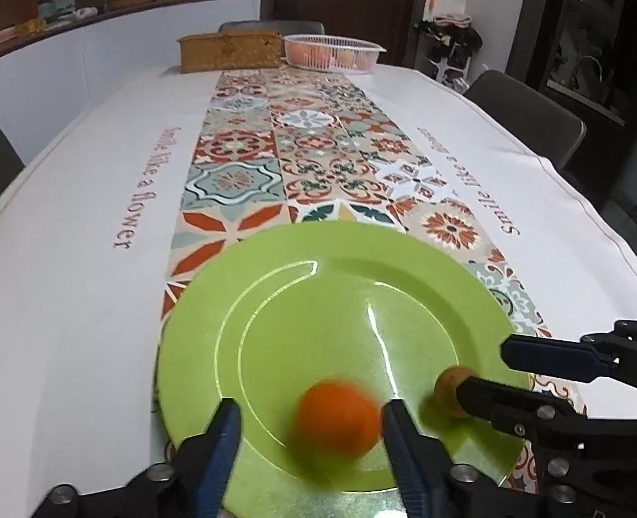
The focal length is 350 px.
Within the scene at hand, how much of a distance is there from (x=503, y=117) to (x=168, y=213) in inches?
28.24

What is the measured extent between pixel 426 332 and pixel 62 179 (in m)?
0.449

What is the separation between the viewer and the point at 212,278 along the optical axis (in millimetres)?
214

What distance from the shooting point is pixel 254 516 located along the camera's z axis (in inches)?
4.51

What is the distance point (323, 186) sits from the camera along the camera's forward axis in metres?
0.345

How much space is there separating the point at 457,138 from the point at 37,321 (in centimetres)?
59.7

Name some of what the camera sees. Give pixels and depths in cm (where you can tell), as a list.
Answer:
- wicker box [231,50]: 74.6 cm
- plastic basket [333,52]: 74.7 cm
- green plate [305,296]: 22.7 cm
- small brownish-yellow fruit [449,387]
- orange fruit [339,425]: 12.2 cm

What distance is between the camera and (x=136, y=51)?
137.5 cm

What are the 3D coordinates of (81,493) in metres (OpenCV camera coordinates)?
(-0.127, 0.117, 0.121)

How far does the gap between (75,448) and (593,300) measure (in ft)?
1.452

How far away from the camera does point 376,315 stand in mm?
221

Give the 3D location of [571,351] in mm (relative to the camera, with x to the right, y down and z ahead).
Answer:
(114, 36, 122)

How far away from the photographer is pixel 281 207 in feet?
1.026

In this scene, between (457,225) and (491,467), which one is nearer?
(491,467)

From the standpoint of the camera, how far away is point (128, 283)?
0.763 ft

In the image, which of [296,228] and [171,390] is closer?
[171,390]

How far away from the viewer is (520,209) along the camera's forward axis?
0.375m

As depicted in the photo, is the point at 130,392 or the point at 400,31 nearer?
the point at 130,392
